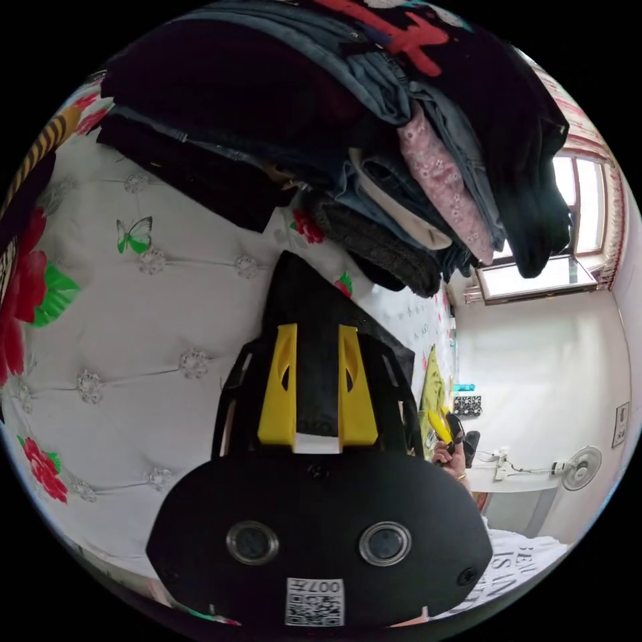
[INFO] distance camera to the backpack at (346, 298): No backpack in this image
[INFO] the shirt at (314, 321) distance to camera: 27 cm
